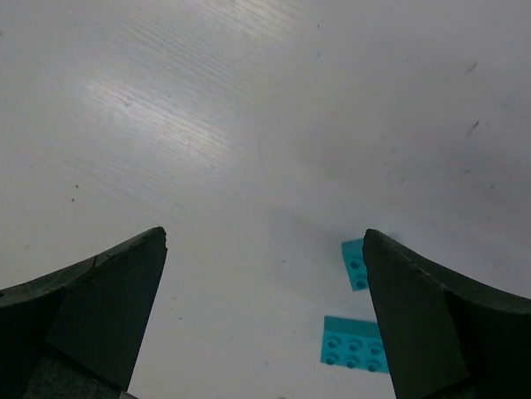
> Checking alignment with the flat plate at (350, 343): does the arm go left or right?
Right!
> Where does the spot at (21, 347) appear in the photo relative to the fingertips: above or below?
Below
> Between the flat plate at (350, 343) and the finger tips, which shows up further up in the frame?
The finger tips
